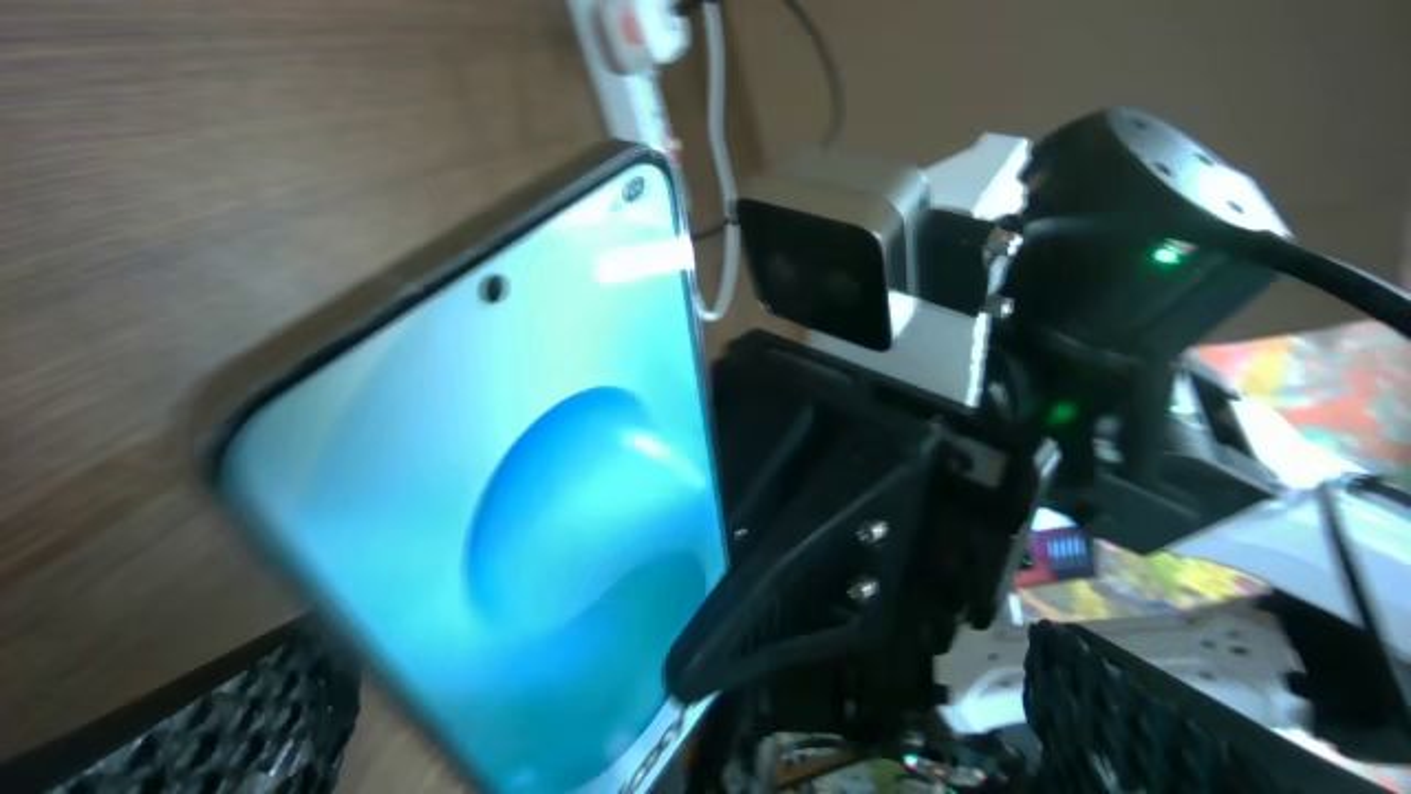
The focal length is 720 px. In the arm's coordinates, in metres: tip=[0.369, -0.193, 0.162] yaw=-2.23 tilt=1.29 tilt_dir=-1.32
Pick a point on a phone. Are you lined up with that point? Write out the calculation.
Phone: pixel (457, 459)
Where the gripper would land if it went straight down: (502, 656)
Offset right in the picture ≈ -0.029 m
Offset up in the picture ≈ 0.021 m
Picture right, in the arm's axes = (cos(yaw), sin(yaw)) = (cos(-2.23), sin(-2.23)) = (-0.612, -0.790)
Picture up, in the arm's axes = (-sin(yaw), cos(yaw)) = (0.790, -0.612)
Move = offset right * picture right + offset up * picture up = -0.029 * (-0.612, -0.790) + 0.021 * (0.790, -0.612) = (0.034, 0.010) m
Goal = tip + move = (0.369, -0.193) + (0.034, 0.010) = (0.403, -0.183) m
Length of the move = sqrt(0.034^2 + 0.010^2) = 0.035 m
Lined up (within 0.02 m)? 0.035 >= 0.02, so no
